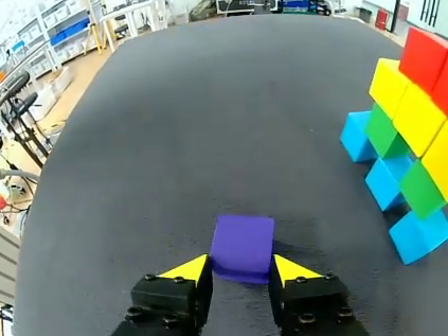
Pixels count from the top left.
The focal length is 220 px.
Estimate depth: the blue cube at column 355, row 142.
165 millimetres.
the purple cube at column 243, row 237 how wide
27 millimetres.
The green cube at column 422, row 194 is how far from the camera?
99 millimetres.
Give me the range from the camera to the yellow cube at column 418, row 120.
90 millimetres.
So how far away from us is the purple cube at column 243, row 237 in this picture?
102 millimetres.
